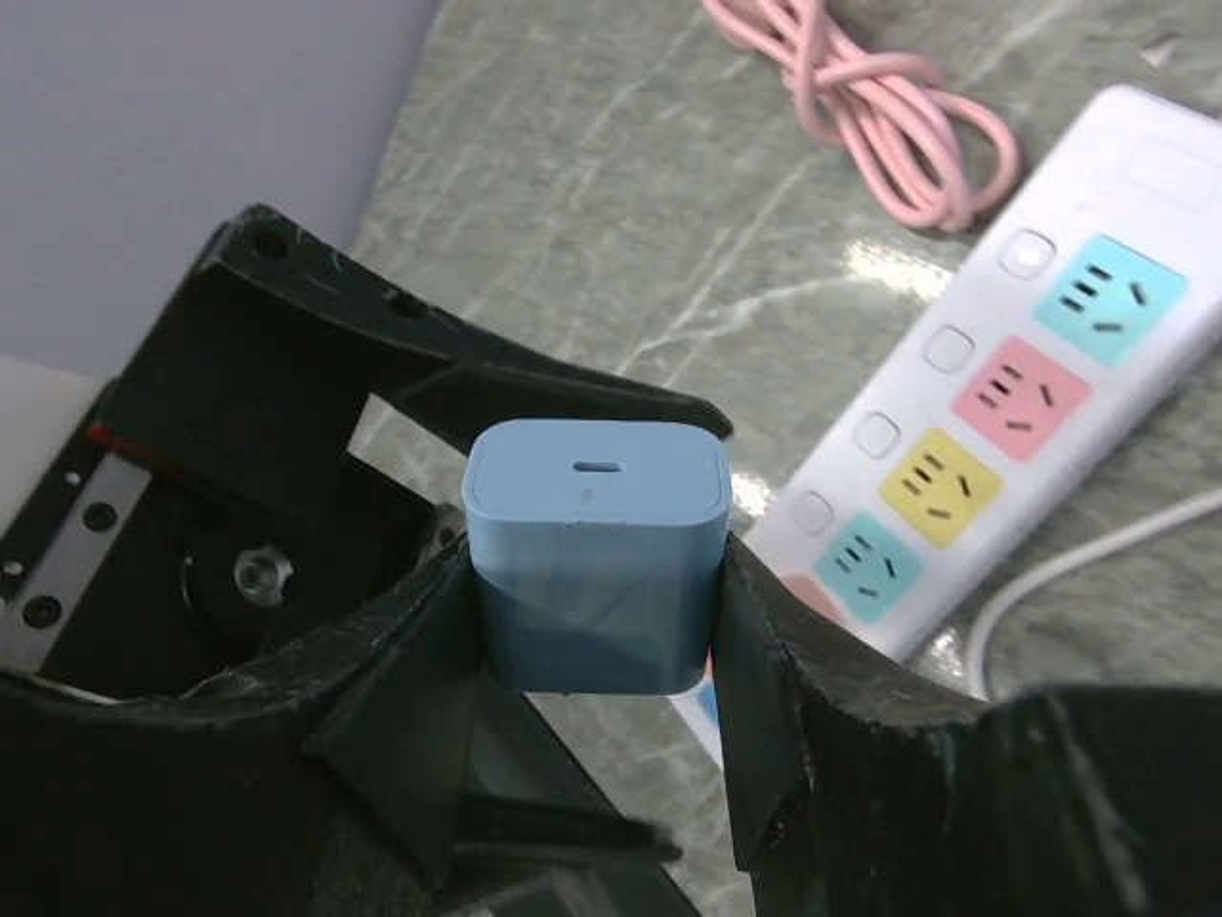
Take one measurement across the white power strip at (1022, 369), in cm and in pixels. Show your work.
True size ≈ 7.9 cm
Edges: (938, 301), (1114, 444)
Size in pixels = √((1114 - 938)² + (444 - 301)²) = 227 px
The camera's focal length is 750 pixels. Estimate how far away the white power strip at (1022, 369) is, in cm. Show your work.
Depth = focal length × true size / size in pixels = 750 × 7.9 / 227 = 26.1 cm
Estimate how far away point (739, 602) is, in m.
0.111
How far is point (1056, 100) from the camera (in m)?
0.291
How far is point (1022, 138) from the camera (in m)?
0.299
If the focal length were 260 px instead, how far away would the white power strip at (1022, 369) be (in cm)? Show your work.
Depth = focal length × true size / size in pixels = 260 × 7.9 / 227 = 9.0 cm
